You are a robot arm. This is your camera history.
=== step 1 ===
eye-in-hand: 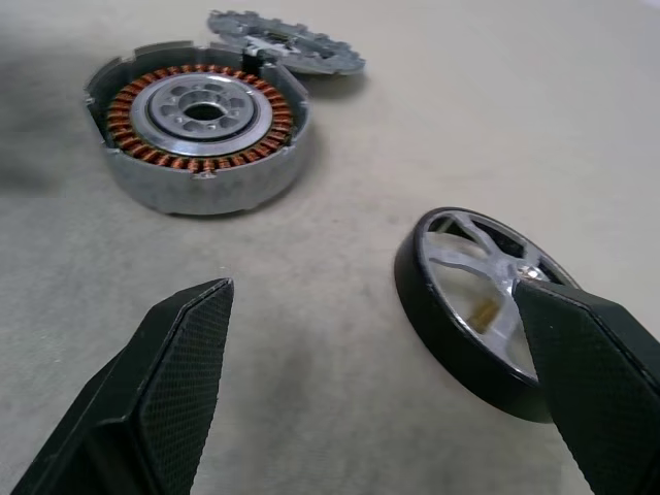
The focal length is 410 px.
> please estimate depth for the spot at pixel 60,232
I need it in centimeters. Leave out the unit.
13.2
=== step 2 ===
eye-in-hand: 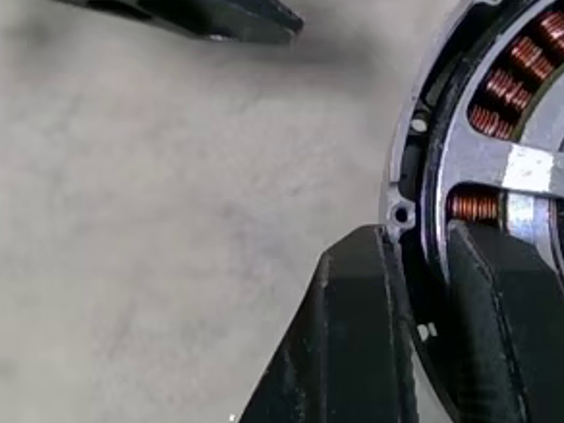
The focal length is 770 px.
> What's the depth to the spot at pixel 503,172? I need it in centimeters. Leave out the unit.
9.9
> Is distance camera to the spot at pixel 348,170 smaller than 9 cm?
no
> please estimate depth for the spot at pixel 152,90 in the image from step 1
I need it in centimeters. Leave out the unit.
15.7
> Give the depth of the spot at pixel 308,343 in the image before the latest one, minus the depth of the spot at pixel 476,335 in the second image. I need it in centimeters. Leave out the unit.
4.8
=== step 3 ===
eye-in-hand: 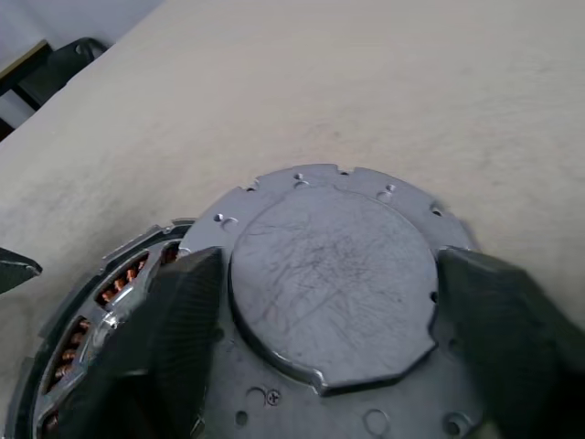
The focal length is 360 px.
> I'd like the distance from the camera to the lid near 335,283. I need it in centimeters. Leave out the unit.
9.4
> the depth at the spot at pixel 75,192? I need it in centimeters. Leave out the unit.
28.2
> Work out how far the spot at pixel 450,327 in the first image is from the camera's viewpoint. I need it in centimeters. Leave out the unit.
10.3
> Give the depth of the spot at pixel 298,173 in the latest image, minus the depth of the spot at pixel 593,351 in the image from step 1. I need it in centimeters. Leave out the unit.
5.9
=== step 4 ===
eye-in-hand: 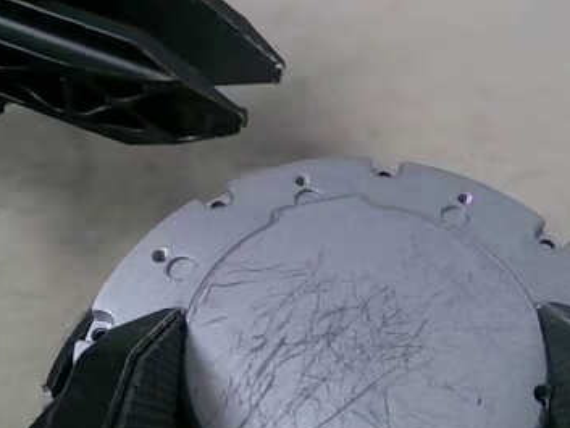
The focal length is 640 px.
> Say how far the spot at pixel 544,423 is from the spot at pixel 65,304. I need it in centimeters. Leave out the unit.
12.3
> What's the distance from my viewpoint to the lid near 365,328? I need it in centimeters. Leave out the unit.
9.7
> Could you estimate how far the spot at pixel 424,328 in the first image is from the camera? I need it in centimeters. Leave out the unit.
10.8
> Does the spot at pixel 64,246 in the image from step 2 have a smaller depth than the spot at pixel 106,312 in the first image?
no
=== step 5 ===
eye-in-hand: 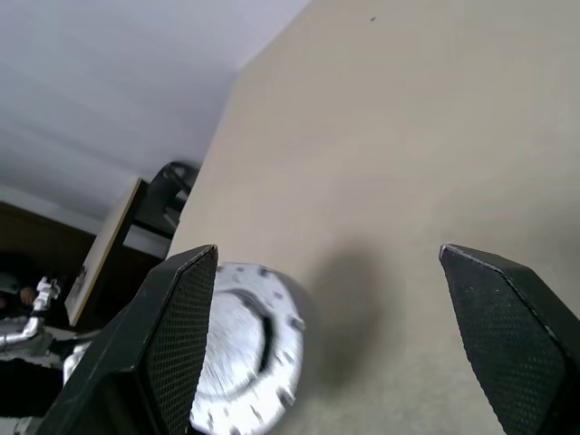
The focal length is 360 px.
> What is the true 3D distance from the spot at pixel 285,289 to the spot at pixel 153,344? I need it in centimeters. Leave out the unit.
13.9
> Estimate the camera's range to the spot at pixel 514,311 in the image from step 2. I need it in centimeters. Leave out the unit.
7.2
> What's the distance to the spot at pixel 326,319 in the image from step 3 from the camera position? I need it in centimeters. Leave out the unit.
8.8
